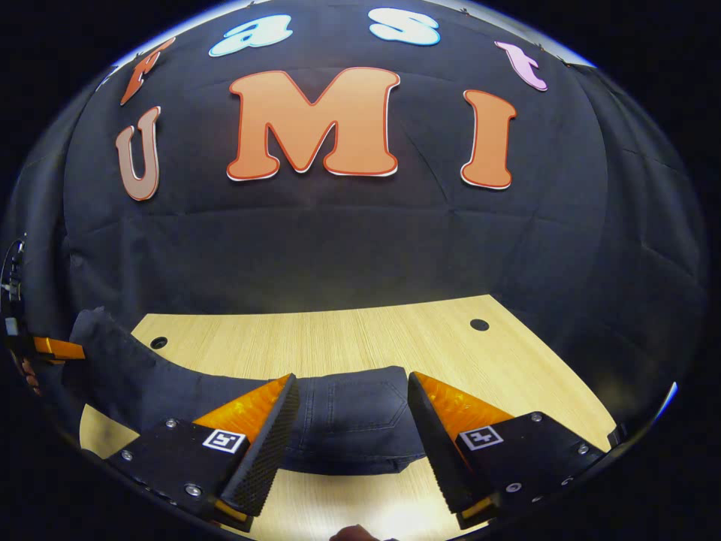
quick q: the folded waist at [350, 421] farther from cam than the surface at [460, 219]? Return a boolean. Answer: false
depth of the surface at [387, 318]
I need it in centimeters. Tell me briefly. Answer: Somewhere near 62.9 cm.
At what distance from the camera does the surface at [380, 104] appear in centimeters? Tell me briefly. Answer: 37.6 cm or so.
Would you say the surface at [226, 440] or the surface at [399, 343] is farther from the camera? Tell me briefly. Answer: The surface at [399, 343] lies farther out.
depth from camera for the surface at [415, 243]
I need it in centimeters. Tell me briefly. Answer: About 56.8 cm from the camera.
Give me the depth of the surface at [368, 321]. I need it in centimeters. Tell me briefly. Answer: 61.9 cm or so.
